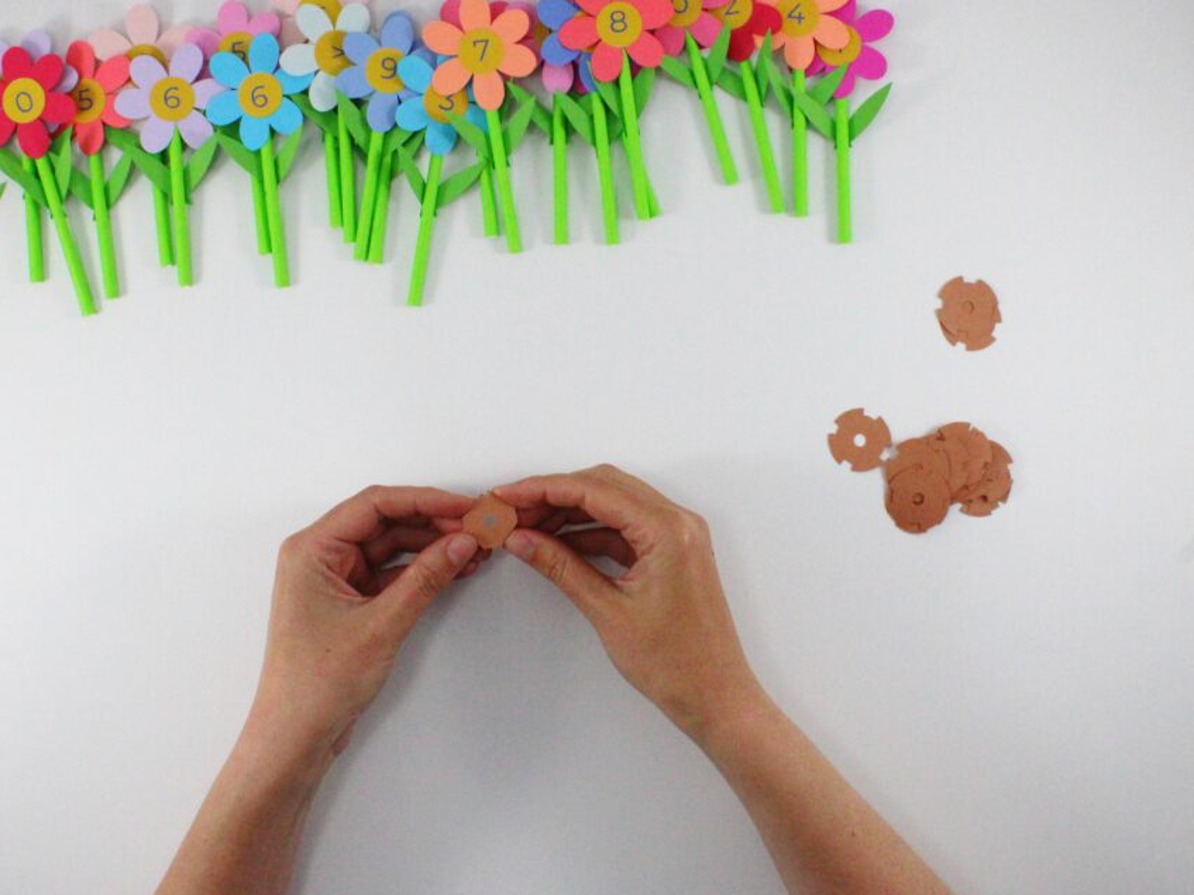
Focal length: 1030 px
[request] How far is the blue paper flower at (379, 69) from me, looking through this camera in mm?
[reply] 545 millimetres.
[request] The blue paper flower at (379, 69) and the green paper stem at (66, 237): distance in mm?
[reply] I get 199 millimetres.
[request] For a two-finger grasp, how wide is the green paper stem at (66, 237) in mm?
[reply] roughly 8 millimetres
